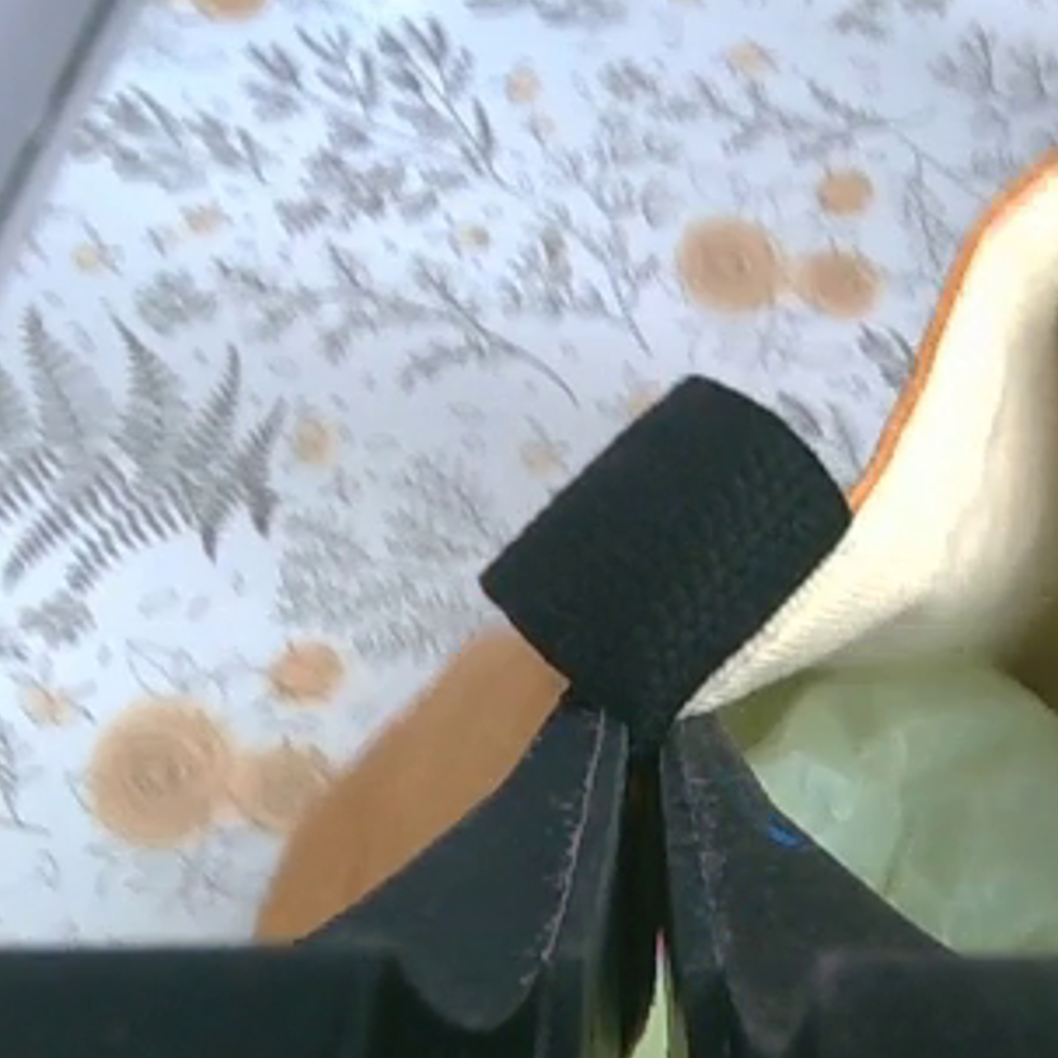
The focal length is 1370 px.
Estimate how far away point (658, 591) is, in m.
0.13
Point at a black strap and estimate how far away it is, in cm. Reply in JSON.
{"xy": [689, 532], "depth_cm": 13.1}
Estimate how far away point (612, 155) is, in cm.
51.5
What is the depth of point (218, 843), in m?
0.43
